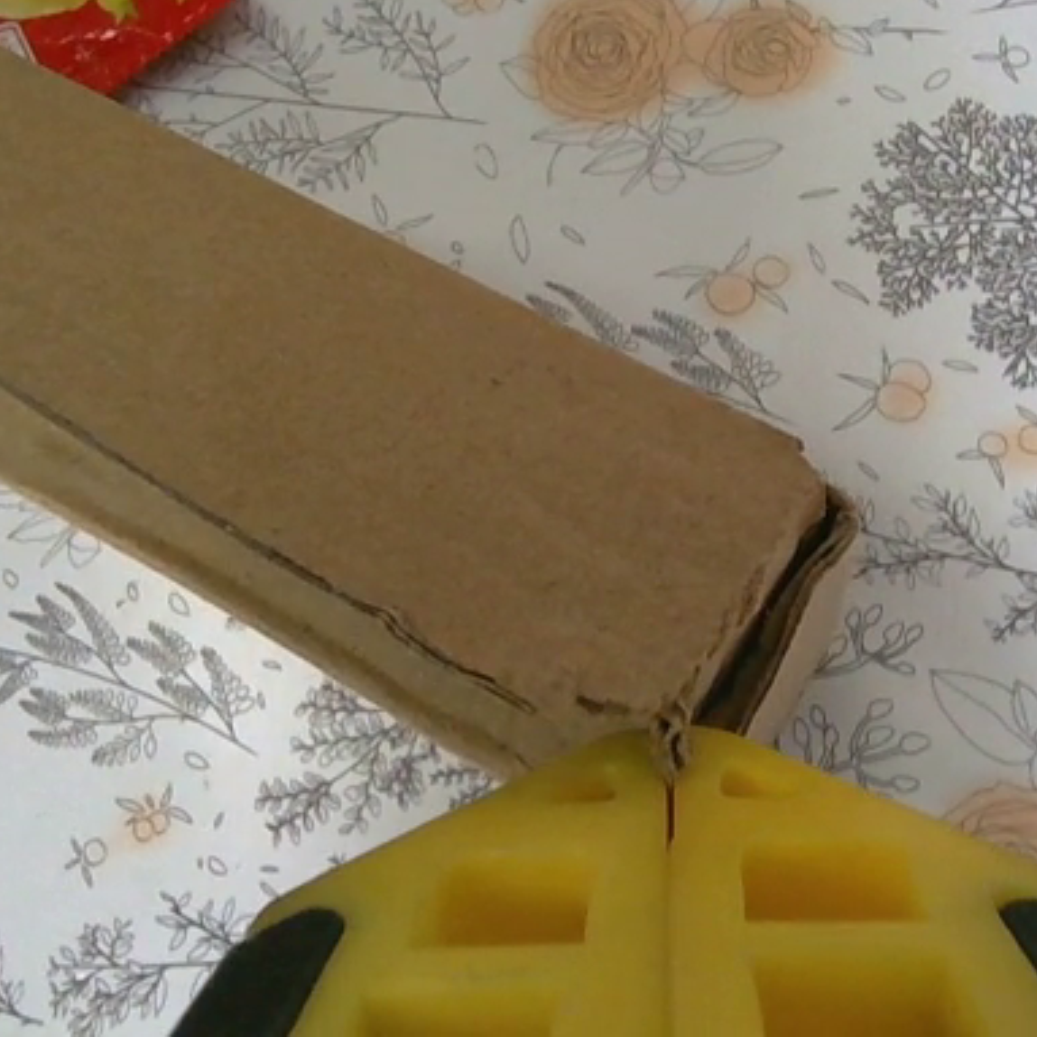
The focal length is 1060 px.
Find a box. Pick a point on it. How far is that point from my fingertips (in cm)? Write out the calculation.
Where the fingertips would meet: pixel (668, 789), depth: about 9.3 cm
Box: pixel (548, 550), depth: about 9.4 cm
Ahead = object depth - fingertip depth = 9.4 - 9.3 = 0.1 cm
Right of the fingertips: about -1.1 cm
Down from the fingertips: about -2.1 cm
Straight-line distance = sqrt(ahead^2 + right^2 + down^2) = sqrt(0.1^2 + (-1.1)^2 + (-2.1)^2) = 2.4 cm
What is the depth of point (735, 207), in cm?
26.2
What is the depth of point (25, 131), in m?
0.13
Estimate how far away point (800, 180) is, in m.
0.26
